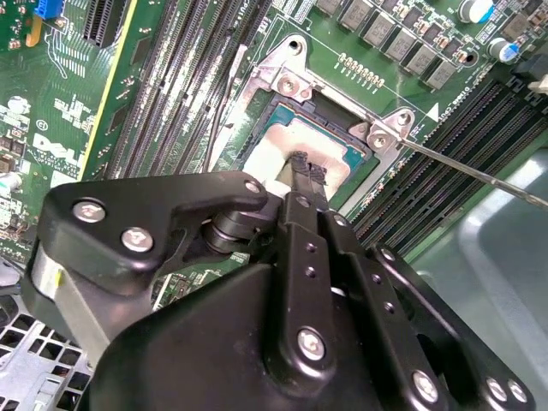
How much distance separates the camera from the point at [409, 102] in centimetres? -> 14
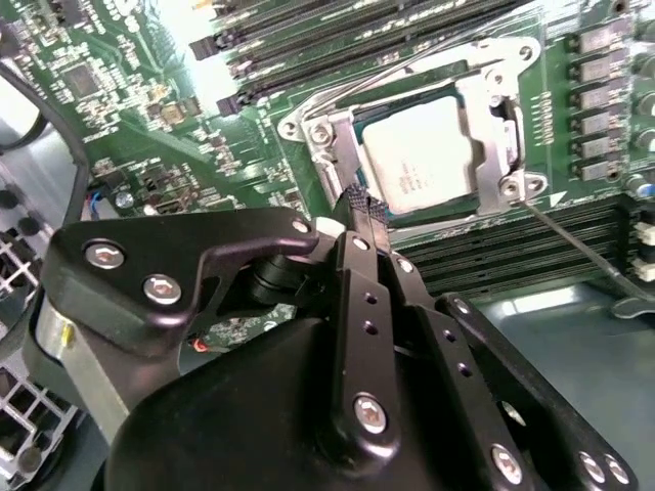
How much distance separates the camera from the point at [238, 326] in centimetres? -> 23
